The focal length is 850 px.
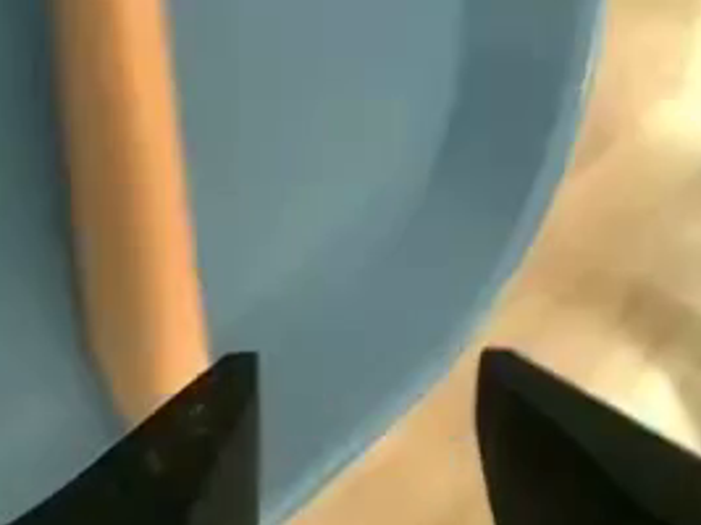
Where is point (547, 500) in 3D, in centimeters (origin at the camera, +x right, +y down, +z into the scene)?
(1.8, 2.2, 8.2)

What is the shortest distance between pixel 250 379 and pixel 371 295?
0.09 metres

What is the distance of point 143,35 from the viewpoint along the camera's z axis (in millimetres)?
114

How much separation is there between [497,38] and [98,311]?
0.10 metres

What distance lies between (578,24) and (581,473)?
12.5 cm

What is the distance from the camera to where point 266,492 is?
155 mm

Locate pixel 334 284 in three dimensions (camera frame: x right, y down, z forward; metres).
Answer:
(-0.004, 0.005, 0.182)

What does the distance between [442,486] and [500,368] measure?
196 mm

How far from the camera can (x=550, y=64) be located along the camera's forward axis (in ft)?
0.60

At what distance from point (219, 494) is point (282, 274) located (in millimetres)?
98

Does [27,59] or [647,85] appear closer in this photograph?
[27,59]

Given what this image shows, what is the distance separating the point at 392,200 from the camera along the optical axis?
188mm

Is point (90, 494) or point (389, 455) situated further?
point (389, 455)

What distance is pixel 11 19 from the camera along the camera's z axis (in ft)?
0.35

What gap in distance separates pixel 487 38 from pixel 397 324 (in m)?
0.06

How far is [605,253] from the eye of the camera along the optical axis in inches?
11.95

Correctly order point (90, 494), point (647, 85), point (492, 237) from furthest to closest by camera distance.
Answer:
point (647, 85) → point (492, 237) → point (90, 494)

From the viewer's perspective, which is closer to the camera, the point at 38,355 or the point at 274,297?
the point at 38,355

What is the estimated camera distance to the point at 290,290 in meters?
0.17

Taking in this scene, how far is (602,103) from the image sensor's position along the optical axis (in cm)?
25.4

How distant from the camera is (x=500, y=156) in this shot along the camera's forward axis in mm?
193

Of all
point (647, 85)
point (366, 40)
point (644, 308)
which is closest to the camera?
point (366, 40)

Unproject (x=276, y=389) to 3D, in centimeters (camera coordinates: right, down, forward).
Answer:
(-1.5, 2.5, 16.7)
